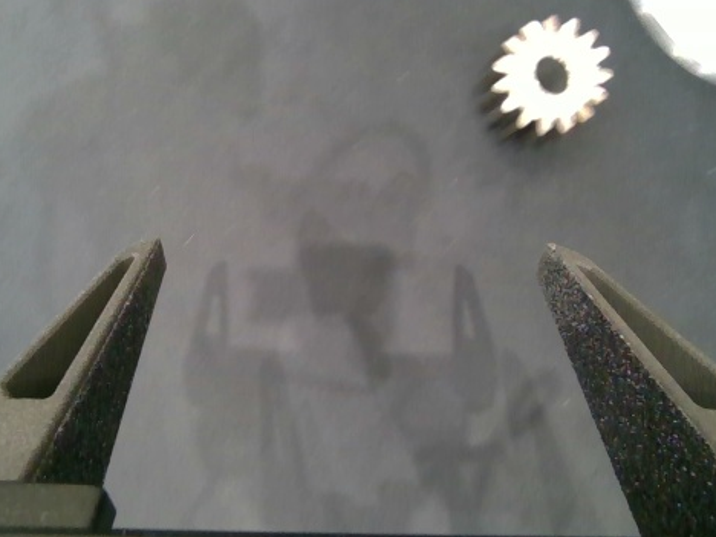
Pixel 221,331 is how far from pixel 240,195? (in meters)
0.058 m.
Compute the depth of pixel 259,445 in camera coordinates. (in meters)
0.209 m.
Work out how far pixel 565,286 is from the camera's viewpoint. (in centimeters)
11.8 cm.
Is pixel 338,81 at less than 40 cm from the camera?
Yes.
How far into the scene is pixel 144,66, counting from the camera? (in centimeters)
19.8 cm.
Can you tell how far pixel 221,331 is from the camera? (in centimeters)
20.6 cm.
